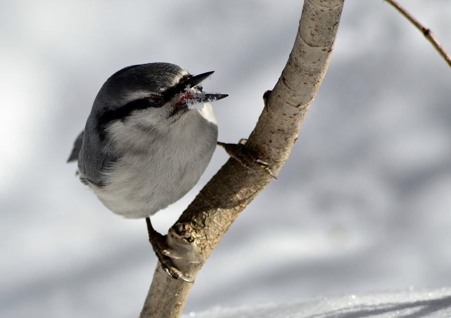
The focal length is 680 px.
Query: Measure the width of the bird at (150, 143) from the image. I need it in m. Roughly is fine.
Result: About 0.06 metres.
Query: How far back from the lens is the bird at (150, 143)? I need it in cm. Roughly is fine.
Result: About 24 centimetres.
